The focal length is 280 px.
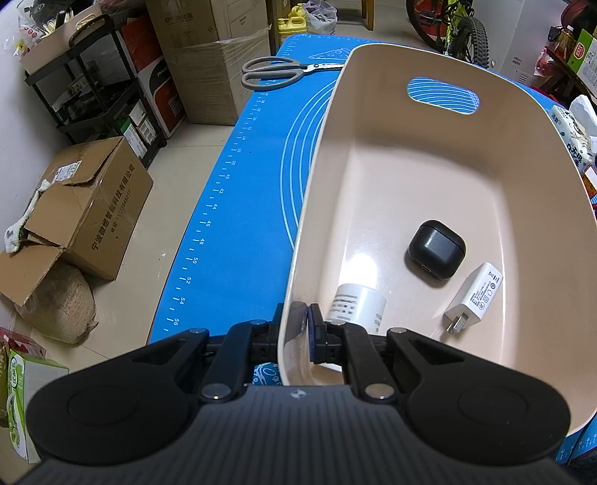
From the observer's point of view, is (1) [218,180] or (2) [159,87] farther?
(2) [159,87]

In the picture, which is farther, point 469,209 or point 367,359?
point 469,209

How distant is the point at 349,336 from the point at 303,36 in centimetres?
57.4

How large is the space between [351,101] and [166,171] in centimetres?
87.6

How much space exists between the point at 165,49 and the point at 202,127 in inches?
14.51

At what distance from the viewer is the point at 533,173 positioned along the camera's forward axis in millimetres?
191

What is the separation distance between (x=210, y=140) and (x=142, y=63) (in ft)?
1.328

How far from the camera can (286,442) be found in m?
0.044

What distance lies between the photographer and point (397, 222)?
0.245 meters

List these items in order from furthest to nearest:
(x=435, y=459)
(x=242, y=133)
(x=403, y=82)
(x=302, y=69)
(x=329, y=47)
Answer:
(x=329, y=47) > (x=302, y=69) > (x=242, y=133) > (x=403, y=82) > (x=435, y=459)

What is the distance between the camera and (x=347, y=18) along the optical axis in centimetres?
152.3

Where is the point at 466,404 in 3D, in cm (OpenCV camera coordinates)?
(3.8, 3.7, 4.8)

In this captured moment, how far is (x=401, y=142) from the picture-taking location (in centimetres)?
28.3

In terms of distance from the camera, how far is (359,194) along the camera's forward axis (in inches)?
10.24

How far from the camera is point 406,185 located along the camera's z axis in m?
0.264

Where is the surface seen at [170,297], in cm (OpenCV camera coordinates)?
(-11.5, 4.7, 22.4)

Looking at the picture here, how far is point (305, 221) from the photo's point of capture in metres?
0.117

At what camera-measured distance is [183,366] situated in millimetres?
65

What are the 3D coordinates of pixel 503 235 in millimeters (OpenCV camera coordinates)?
(209, -8, 231)

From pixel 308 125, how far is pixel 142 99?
0.821m

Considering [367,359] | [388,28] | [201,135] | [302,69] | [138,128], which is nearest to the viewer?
[367,359]

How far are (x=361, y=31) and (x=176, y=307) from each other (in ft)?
6.430

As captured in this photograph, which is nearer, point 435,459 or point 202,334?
point 435,459
